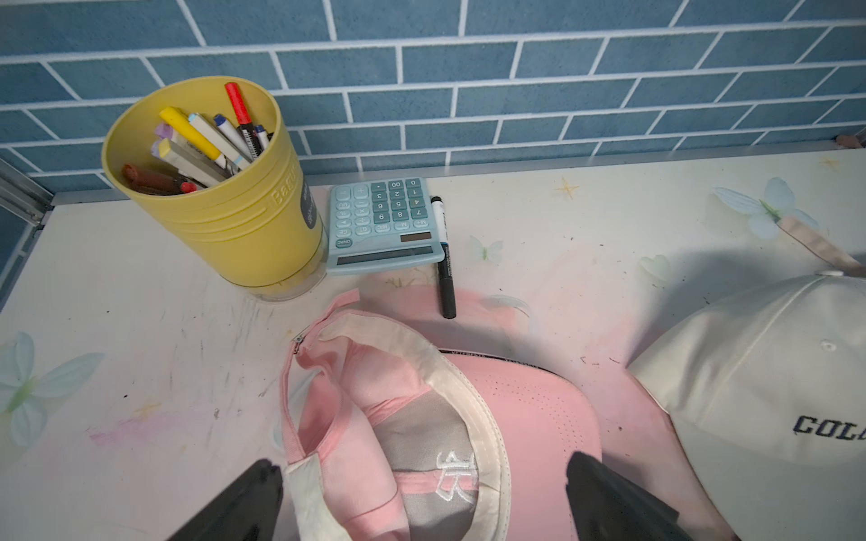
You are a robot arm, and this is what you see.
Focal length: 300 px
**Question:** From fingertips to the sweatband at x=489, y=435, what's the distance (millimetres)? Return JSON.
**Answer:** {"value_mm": 131}

